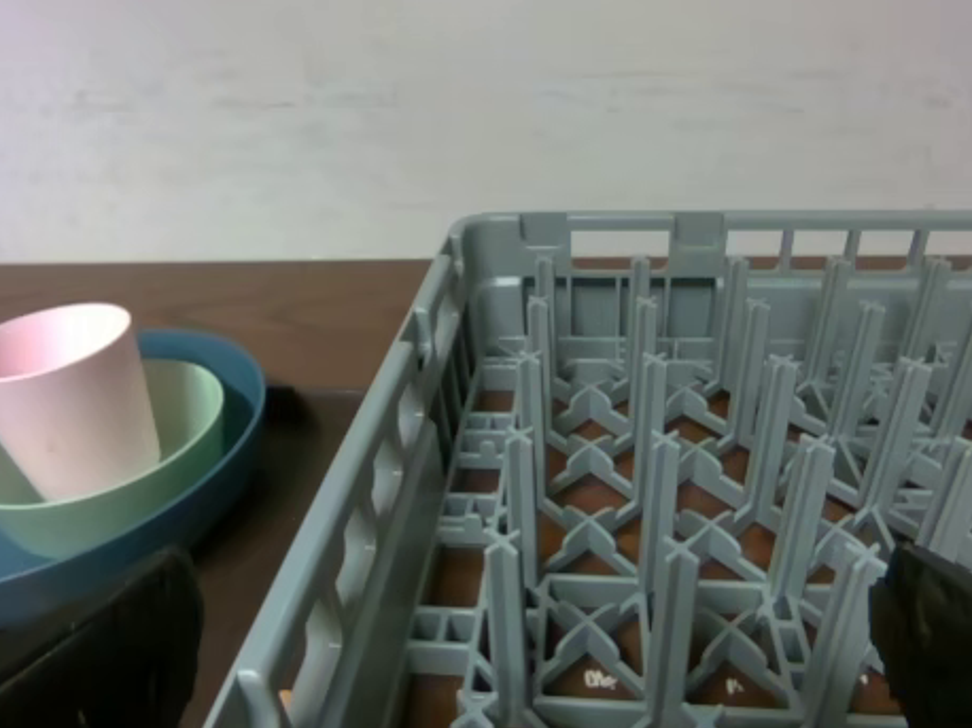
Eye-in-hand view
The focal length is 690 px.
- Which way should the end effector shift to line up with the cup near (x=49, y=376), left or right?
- Left
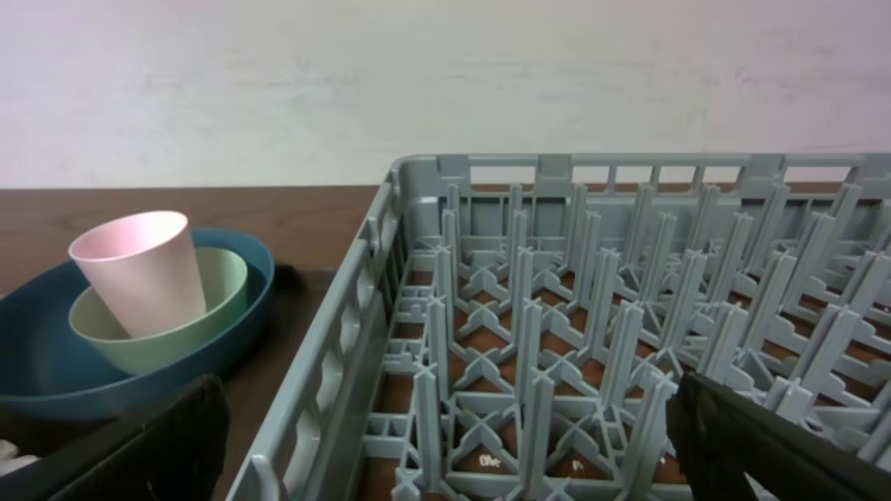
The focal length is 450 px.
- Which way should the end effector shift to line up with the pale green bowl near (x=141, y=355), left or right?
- Left
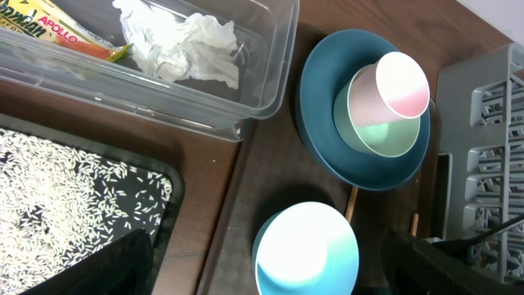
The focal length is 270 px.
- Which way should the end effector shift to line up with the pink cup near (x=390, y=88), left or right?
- Right
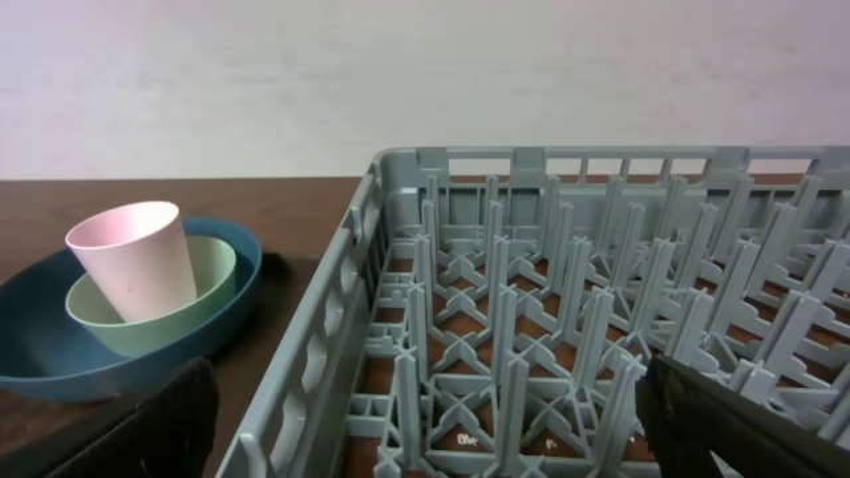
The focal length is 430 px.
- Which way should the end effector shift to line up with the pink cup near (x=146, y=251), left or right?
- Left
